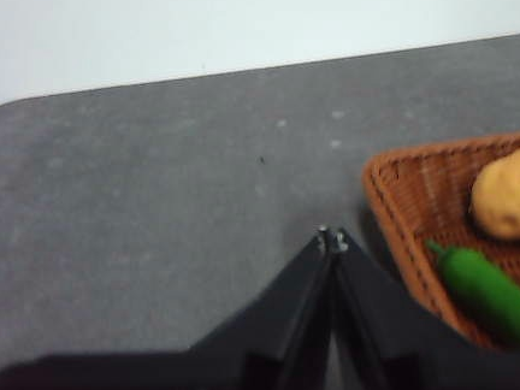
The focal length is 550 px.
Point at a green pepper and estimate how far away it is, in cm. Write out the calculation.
Pixel: (498, 296)
Opposite edges: (476, 321), (512, 280)
Apparent size = √((512 − 476)² + (321 − 280)²) = 55 px
Physical size ≈ 3.2 cm
Distance = focal length × physical size ÷ apparent size = 550 × 3.2 ÷ 55 = 32.0 cm
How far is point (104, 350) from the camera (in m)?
0.340
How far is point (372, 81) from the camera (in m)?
0.720
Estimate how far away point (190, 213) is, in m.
0.472
